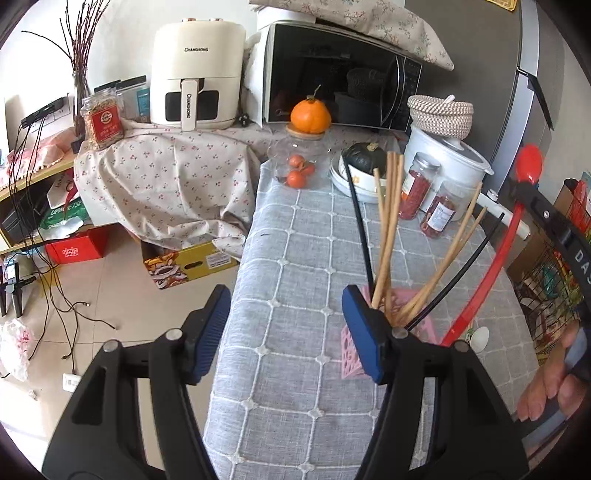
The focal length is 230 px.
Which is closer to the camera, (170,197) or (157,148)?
(157,148)

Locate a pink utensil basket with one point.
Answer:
(351, 350)

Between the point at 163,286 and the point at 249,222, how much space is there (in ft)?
1.086

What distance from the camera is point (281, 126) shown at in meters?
0.525

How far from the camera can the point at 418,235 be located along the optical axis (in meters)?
0.425

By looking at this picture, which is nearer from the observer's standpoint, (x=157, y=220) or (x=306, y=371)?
(x=306, y=371)

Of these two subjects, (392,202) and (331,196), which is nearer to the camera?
(392,202)

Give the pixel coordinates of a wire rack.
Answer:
[554, 288]

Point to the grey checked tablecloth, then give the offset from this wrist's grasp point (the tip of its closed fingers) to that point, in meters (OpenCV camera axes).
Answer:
[296, 259], offset (0.017, 0.006, 0.220)

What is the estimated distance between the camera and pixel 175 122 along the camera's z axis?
446 mm

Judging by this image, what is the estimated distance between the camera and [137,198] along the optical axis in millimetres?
469

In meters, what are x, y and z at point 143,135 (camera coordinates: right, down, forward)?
(-0.347, -0.237, 0.442)

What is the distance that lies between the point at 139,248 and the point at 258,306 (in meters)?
0.666

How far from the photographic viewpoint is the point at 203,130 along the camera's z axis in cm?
47.5

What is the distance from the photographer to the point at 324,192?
1.623 ft

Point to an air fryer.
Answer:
[197,74]

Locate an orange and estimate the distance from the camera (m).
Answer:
[310,117], 0.392 m

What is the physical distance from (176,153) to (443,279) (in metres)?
0.616

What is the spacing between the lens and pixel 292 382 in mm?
217

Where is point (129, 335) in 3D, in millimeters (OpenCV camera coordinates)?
(-449, 297, 488)

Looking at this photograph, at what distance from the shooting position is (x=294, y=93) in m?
0.443

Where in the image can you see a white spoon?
(480, 338)

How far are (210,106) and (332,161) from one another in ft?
1.033
